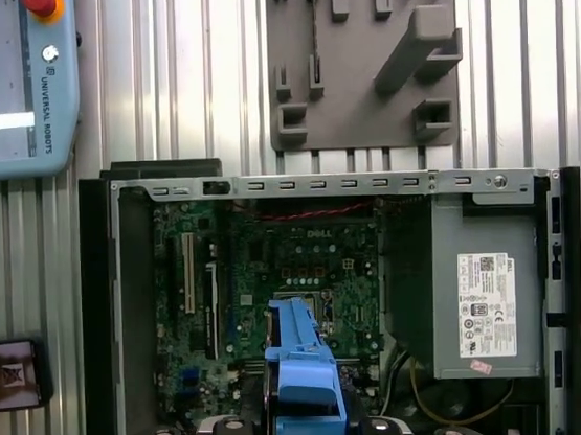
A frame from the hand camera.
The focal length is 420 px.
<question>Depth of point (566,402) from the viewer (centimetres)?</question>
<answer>29.9 cm</answer>
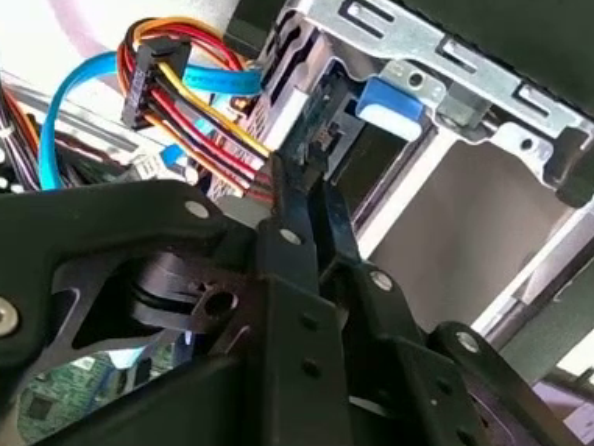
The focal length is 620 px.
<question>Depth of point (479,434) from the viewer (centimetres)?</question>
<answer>8.8 cm</answer>
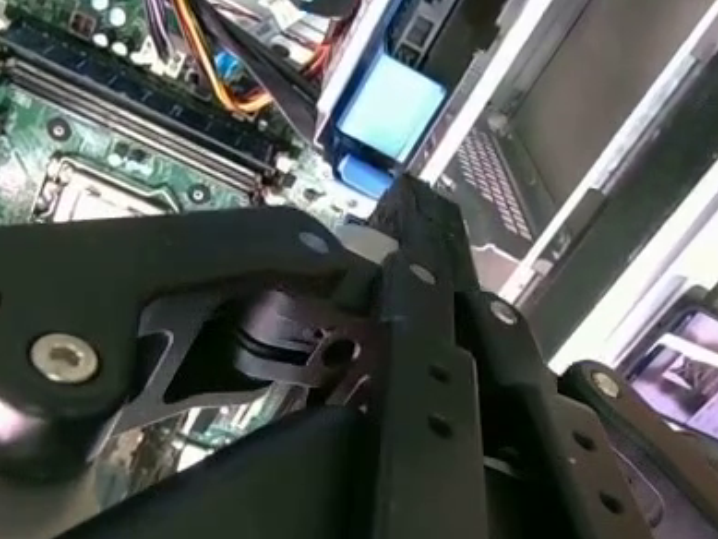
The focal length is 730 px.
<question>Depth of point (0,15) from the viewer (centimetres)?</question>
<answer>32.1 cm</answer>
